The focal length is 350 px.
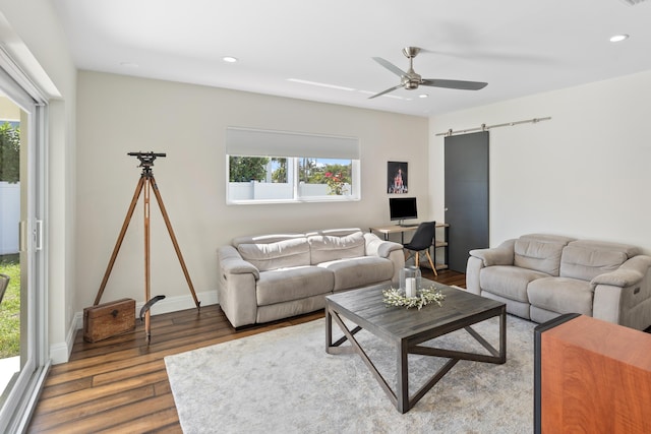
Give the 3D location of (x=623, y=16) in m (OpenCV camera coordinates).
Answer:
(2.07, -1.40, 2.46)

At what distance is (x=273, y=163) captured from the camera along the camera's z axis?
4.71m

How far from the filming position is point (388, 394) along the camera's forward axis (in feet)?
7.34

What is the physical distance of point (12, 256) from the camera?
217 centimetres

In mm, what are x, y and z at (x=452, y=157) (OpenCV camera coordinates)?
(2017, -956, 5613)

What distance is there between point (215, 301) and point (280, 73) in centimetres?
270

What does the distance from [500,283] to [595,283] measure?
0.86m

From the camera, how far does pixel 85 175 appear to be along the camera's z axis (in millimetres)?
3564

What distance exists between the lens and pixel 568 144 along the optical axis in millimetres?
4223

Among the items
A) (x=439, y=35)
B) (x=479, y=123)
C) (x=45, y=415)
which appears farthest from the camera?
(x=479, y=123)

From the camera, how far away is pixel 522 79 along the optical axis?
3.89 m

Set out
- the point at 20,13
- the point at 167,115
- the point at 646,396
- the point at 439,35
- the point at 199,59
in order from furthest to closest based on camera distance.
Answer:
1. the point at 167,115
2. the point at 199,59
3. the point at 439,35
4. the point at 20,13
5. the point at 646,396

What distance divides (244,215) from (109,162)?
5.10ft

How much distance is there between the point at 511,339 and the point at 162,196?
3795 millimetres

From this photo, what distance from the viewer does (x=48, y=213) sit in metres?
2.64

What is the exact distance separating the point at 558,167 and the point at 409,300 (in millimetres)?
3022

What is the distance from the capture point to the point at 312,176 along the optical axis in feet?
16.5

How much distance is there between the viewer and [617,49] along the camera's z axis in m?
3.02

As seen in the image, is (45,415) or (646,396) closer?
(646,396)

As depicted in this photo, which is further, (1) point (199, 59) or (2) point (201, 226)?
(2) point (201, 226)

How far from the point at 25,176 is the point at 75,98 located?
1.42m

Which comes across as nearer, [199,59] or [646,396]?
[646,396]

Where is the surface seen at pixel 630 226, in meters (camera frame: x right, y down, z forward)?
(3.23, 0.10, 3.74)
